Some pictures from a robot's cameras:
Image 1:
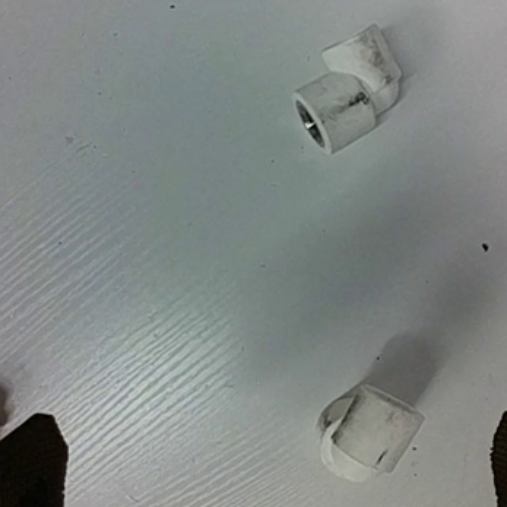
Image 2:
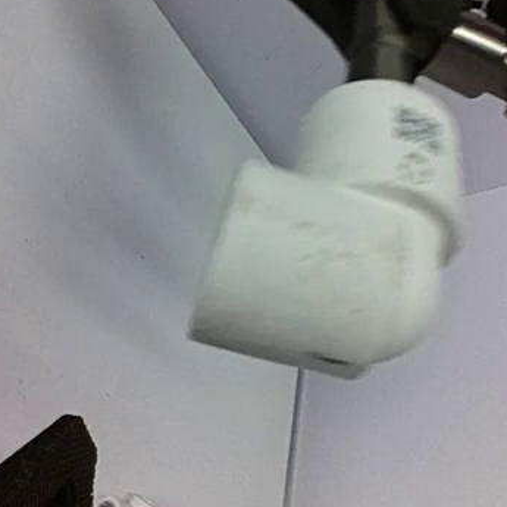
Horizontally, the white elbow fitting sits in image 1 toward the right.
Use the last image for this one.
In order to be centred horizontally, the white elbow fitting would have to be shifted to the left.
